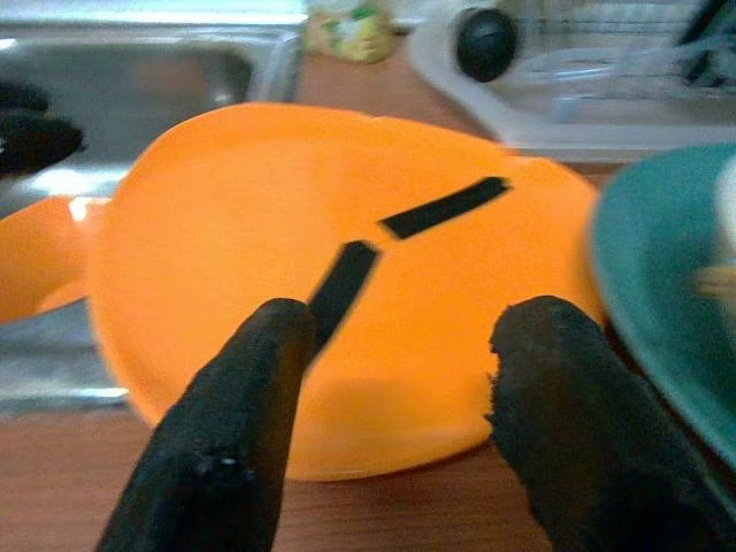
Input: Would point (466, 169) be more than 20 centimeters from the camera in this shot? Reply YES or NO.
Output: YES
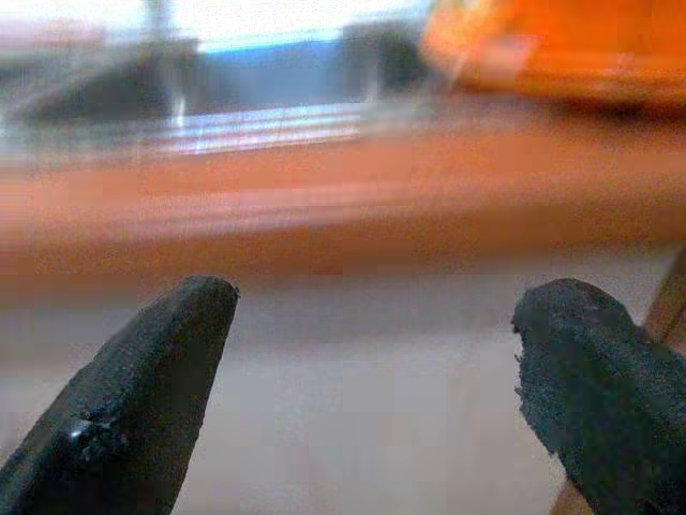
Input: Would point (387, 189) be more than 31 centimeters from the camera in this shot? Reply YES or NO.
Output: NO
